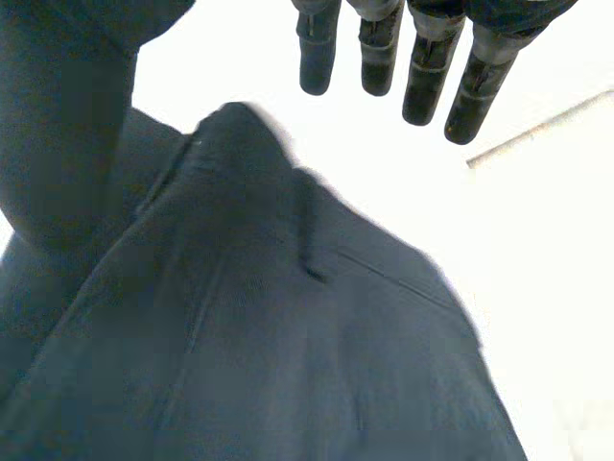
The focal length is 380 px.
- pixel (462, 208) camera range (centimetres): 69.1
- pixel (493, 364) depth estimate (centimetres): 50.2
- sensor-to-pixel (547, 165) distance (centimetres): 73.4
